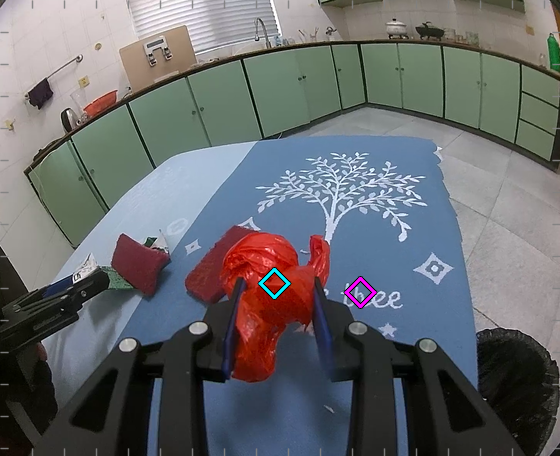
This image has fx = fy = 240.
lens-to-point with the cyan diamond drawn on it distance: 0.100 meters
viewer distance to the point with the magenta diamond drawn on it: 0.167 meters
